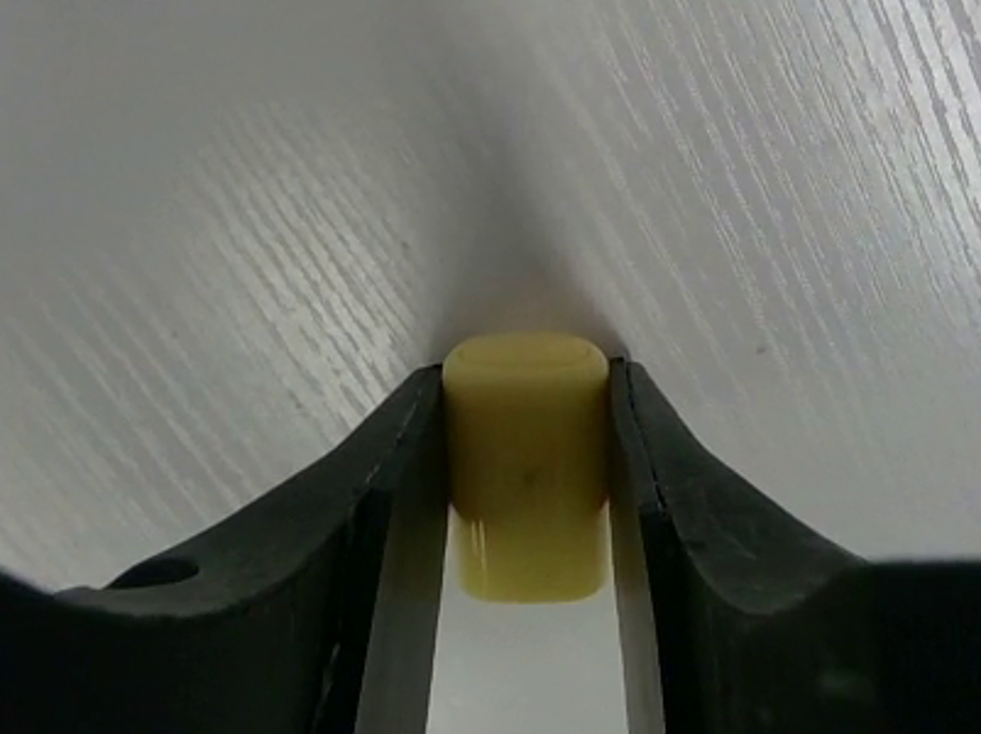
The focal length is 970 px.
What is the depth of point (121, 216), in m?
0.14
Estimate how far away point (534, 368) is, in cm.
13.0
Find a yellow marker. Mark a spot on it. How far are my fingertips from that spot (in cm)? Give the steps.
Where the fingertips would meet: pixel (530, 384), depth ≈ 14.9 cm
Yellow marker: pixel (524, 392), depth ≈ 13.0 cm
Forward = object depth - fingertip depth = 13.0 - 14.9 = -1.9 cm
Right of the fingertips ≈ 0.0 cm
Down from the fingertips ≈ -0.1 cm
Distance = sqrt(forward^2 + right^2 + down^2) = sqrt((-1.9)^2 + 0.0^2 + (-0.1)^2) = 1.9 cm
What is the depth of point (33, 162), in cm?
14.2
